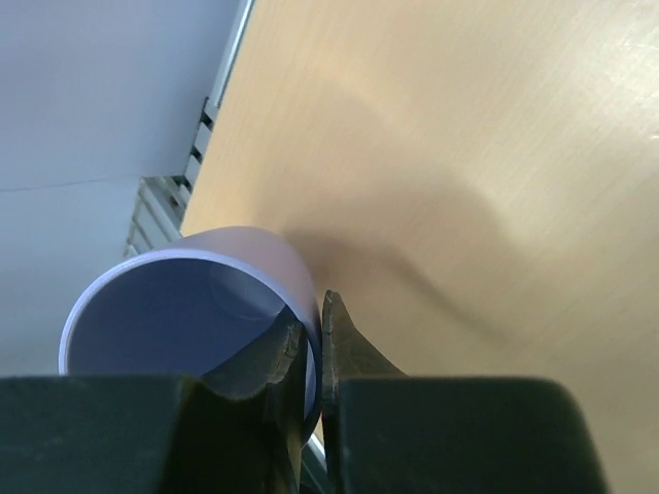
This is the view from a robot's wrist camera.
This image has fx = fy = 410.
**Estimate the distance between the camera and pixel x=31, y=447. Use a full sentence.**
As far as I can tell, pixel x=31, y=447 is 0.03 meters from the camera.

**distance camera pixel x=525, y=218
Use a full sentence.**
The depth of pixel x=525, y=218 is 0.15 meters.

**Give me the direct distance from pixel x=525, y=218 to pixel x=489, y=443. Use a full sentence.**
The 3D distance between pixel x=525, y=218 and pixel x=489, y=443 comes to 0.13 meters.

